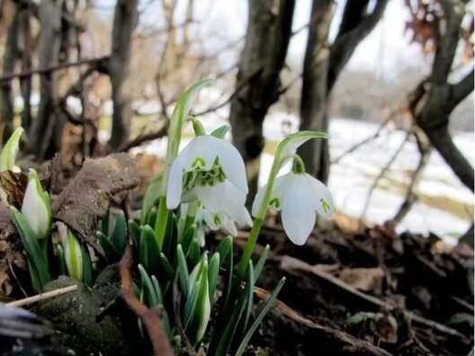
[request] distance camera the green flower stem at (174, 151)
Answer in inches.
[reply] Looks like 13.8 in.
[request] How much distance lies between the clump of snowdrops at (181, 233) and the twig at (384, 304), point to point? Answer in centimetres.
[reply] The distance is about 12.4 cm.
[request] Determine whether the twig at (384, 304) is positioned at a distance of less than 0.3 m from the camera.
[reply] no
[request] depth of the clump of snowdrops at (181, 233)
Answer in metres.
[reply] Roughly 0.375 m from the viewpoint.
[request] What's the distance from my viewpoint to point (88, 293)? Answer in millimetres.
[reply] Depth: 348 mm.
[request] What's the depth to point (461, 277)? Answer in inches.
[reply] It's about 19.3 in away.
